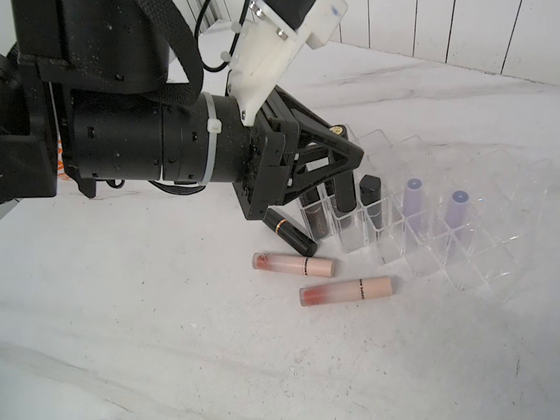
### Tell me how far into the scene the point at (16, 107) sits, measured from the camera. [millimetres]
I'd say 180 millimetres.

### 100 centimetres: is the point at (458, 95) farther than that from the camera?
No.

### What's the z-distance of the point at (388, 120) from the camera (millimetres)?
Close to 493 millimetres.

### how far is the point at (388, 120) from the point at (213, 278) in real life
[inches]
Around 12.2 inches.

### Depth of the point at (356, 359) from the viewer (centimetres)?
I'd say 31.9 centimetres.

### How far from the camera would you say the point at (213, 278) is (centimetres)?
Its depth is about 41.7 centimetres.

